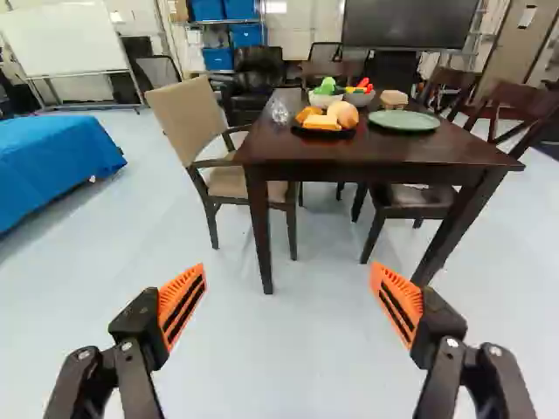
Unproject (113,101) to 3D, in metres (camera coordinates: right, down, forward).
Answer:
(-3.593, -2.409, 4.220)

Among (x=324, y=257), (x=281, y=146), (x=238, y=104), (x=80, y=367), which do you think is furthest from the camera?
(x=238, y=104)

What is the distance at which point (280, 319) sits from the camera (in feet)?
3.086

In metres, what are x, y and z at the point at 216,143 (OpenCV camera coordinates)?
(-0.896, -0.935, 2.602)

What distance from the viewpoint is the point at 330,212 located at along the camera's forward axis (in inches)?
60.03

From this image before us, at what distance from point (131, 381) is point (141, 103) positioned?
211.21 inches

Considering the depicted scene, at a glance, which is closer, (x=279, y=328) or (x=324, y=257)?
(x=279, y=328)

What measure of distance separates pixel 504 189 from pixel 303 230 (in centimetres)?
186.4

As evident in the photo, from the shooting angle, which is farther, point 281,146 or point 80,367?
point 281,146

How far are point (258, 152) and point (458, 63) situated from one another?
518.9cm

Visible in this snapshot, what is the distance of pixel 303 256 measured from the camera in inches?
47.66

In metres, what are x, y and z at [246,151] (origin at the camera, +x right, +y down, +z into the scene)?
(-0.118, -0.193, 0.600)

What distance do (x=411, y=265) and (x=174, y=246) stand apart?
4.640 ft

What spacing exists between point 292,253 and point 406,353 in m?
0.658

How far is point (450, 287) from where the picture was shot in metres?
1.052

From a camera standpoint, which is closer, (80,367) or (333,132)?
(80,367)

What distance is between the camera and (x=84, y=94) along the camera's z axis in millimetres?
4173

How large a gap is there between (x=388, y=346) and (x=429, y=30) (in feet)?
13.367

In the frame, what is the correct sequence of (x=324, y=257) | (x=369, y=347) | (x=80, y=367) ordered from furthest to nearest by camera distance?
1. (x=324, y=257)
2. (x=369, y=347)
3. (x=80, y=367)

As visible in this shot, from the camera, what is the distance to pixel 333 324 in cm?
92.2

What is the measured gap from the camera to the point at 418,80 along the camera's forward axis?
3.693 m

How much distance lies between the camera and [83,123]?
5.360ft

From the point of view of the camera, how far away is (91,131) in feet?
5.573
